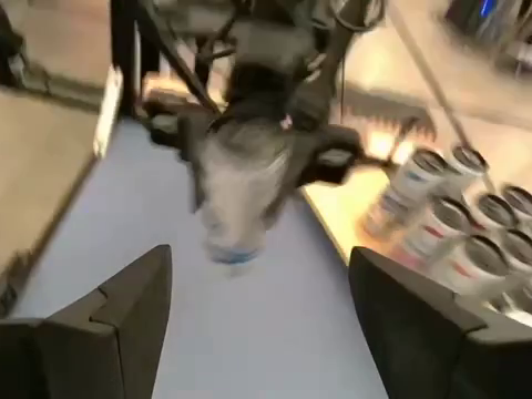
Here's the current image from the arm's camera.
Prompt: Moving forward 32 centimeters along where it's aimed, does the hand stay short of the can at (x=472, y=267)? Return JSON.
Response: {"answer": false}

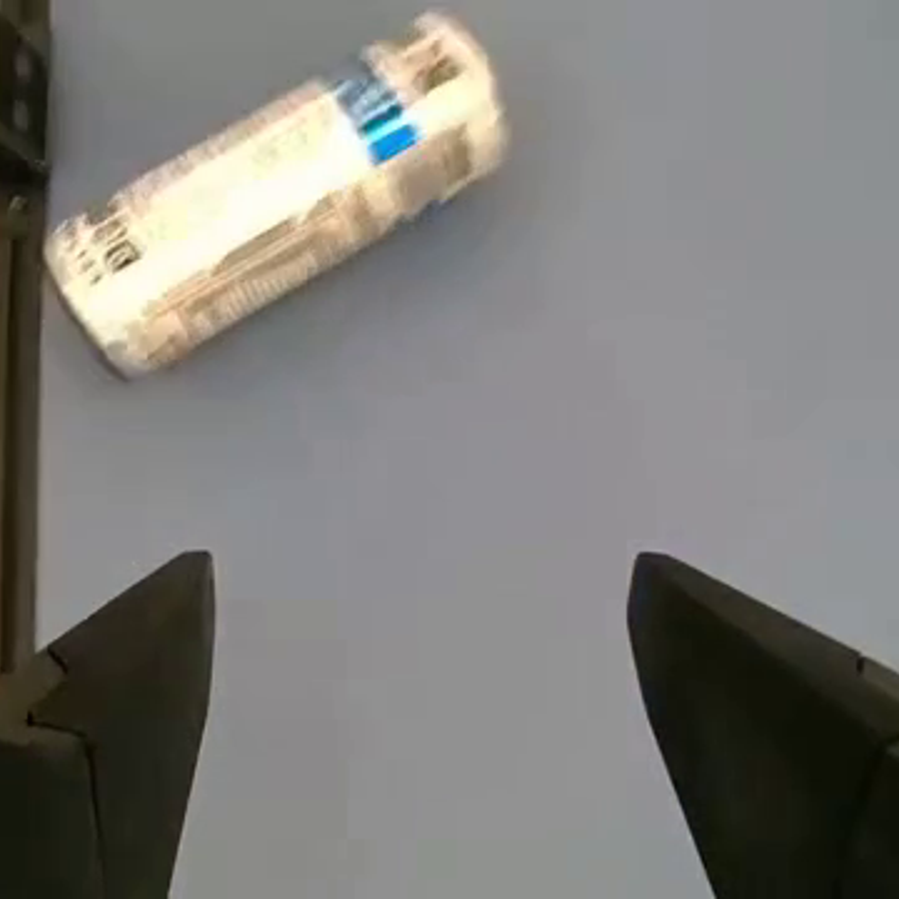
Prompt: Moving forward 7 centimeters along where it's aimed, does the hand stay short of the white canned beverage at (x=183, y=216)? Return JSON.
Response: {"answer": true}

